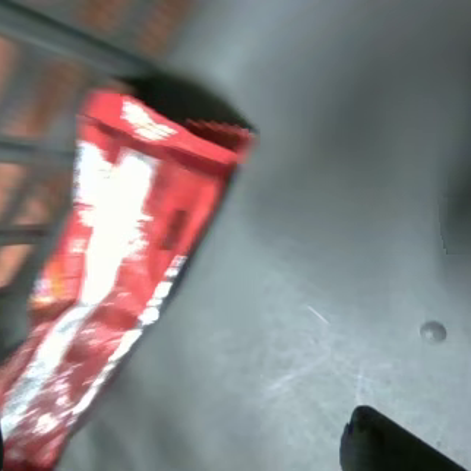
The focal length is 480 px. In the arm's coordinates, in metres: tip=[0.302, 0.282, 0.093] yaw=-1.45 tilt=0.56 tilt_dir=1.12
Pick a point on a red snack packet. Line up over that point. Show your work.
Red snack packet: at (155, 166)
Going straight down, the gripper lands at: (270, 333)
Error right in the picture ≈ -0.033 m
Error up in the picture ≈ 0.054 m
Picture right, in the arm's axes = (cos(yaw), sin(yaw)) = (cos(-1.45), sin(-1.45)) = (0.121, -0.993)
Picture up, in the arm's axes = (-sin(yaw), cos(yaw)) = (0.993, 0.121)
Move = error right × picture right + error up × picture up = -0.033 × (0.121, -0.993) + 0.054 × (0.993, 0.121) = (0.050, 0.039) m
Target = tip + move = (0.302, 0.282) + (0.050, 0.039) = (0.352, 0.321) m
Length of the move = √(0.050² + 0.039²) = 0.063 m
Lined up before moving (within 0.02 m)? 0.063 ≥ 0.02, so no
